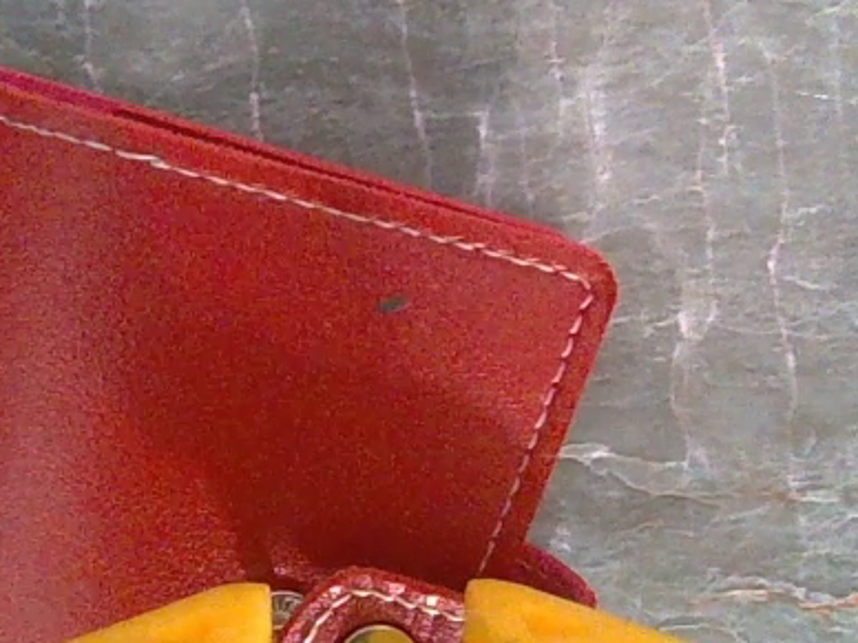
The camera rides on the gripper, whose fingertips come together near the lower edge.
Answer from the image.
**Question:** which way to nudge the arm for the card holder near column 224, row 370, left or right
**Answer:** Left

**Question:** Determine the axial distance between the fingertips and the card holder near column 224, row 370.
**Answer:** 1.2 centimetres

